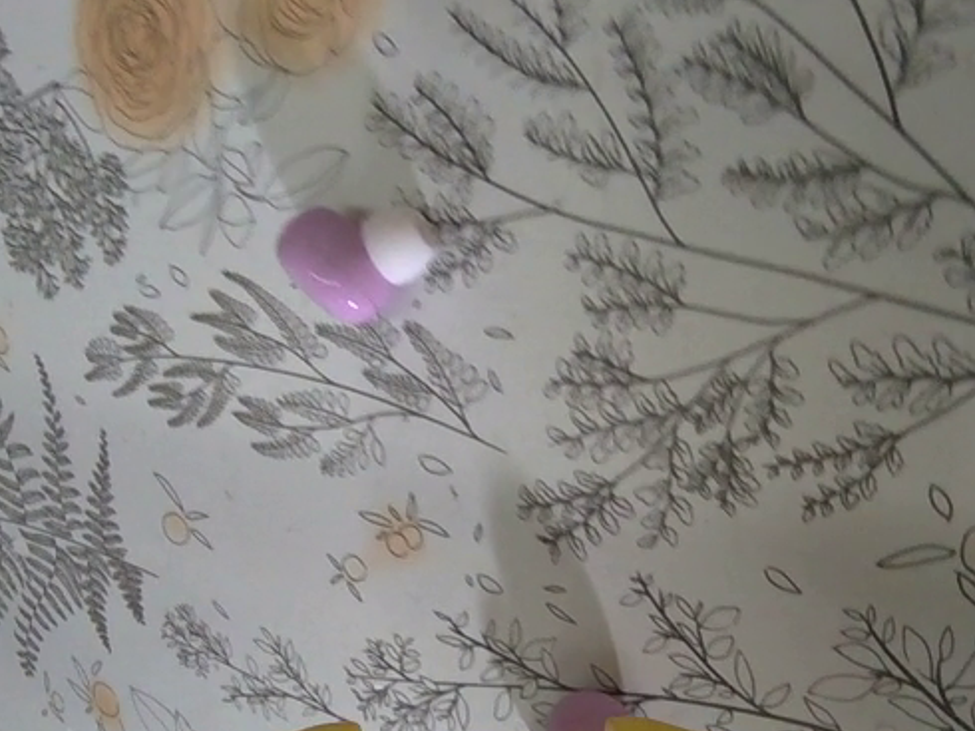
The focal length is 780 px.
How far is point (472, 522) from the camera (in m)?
0.14
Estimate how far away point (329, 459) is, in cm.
15.3
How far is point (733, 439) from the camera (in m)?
0.11
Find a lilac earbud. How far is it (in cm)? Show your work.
Position in the image: (357, 263)
Endpoints: (313, 210), (404, 292)
Span in the image = √((404 − 313)² + (292 − 210)²) = 122 px
Actual span ≈ 2.0 cm
Distance = focal length × actual span ÷ span in the image = 780 × 2.0 ÷ 122 = 12.8 cm
